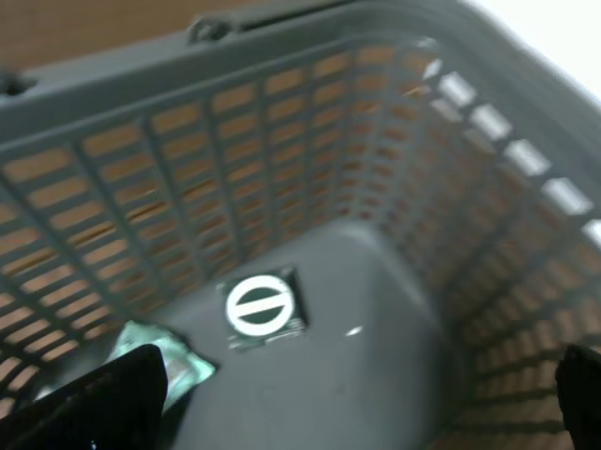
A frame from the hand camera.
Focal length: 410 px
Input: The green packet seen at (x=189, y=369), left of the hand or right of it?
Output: left
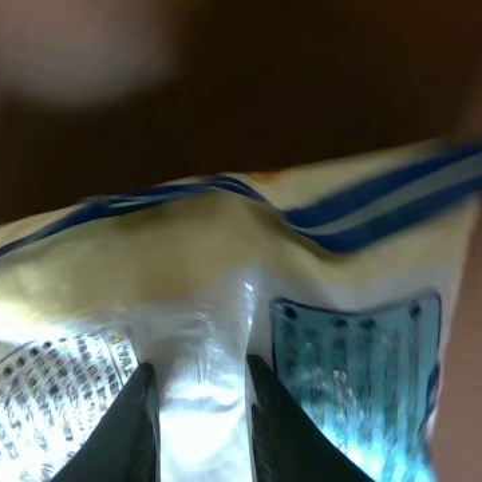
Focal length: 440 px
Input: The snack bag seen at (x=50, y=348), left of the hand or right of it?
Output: left
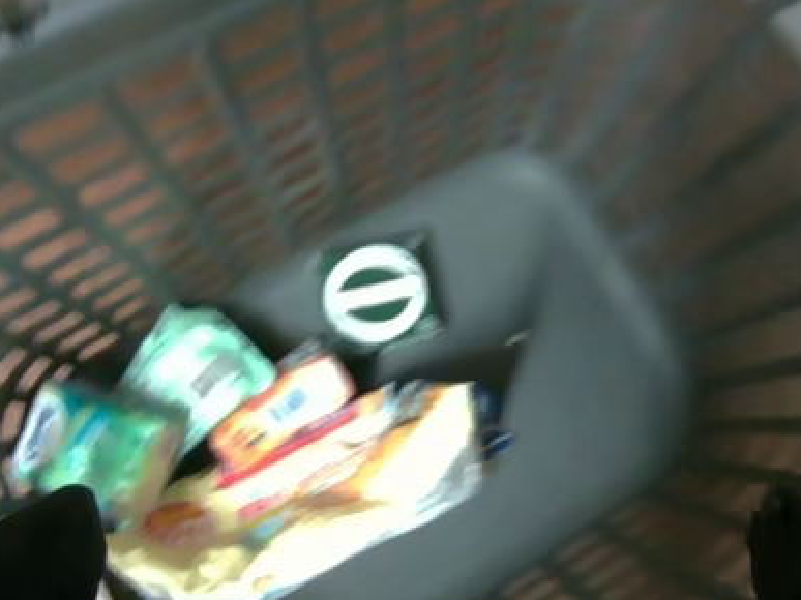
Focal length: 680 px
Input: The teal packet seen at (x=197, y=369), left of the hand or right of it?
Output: left
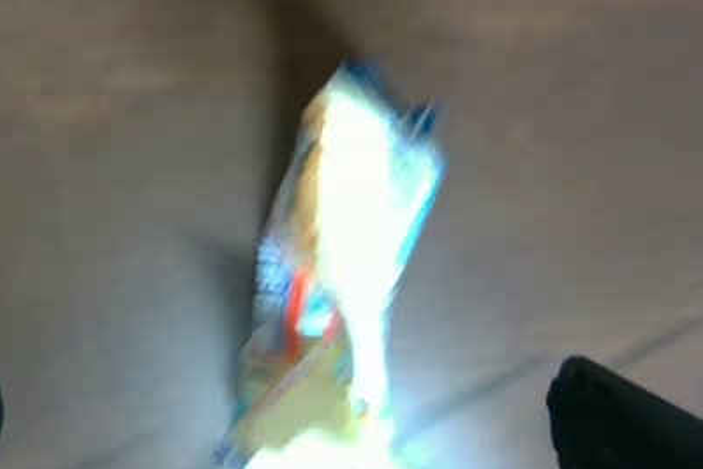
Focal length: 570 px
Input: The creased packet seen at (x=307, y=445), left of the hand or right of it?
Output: right
